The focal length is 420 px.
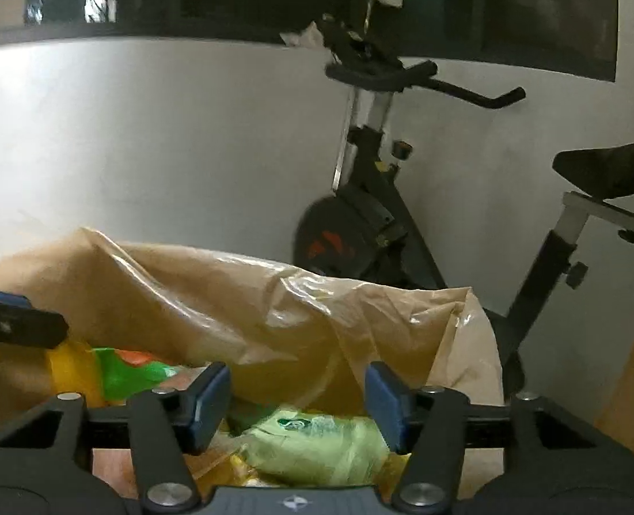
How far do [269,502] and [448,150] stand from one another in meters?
1.228

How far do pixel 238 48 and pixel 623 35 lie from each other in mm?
1069

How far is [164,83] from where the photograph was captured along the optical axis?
1.103 meters

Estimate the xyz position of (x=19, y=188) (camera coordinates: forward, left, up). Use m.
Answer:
(0.924, 0.779, 0.187)

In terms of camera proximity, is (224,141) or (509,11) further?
(224,141)

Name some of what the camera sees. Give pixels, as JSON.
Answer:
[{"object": "pale green snack packet", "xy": [316, 441]}]

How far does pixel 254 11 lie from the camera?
1.220 m

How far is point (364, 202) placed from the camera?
1.114 meters

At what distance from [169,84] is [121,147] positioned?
8.90 inches

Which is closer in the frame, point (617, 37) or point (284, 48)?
point (617, 37)

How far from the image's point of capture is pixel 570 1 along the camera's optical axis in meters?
0.807

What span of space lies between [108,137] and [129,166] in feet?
0.352

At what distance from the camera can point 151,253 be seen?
0.288 m

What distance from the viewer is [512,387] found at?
2.937 feet

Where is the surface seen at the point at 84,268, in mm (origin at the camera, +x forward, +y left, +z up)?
(300, 181, -8)

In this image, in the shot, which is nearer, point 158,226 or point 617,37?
point 617,37

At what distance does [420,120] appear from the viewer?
1218mm

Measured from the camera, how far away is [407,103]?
123.3cm
